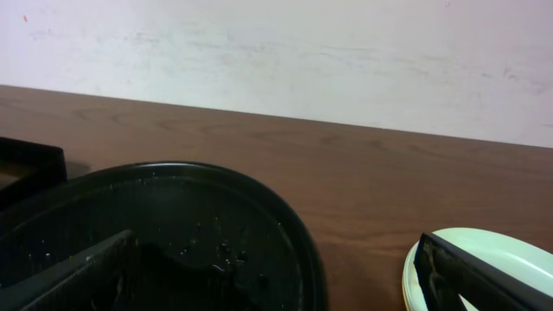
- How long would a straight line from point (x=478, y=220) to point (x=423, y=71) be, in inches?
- around 11.4in
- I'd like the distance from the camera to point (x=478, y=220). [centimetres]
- around 35.9cm
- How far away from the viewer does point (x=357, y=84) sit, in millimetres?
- around 546mm
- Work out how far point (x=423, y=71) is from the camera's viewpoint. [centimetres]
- around 52.0cm
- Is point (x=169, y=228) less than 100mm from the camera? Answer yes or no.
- no
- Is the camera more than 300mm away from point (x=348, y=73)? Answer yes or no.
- yes
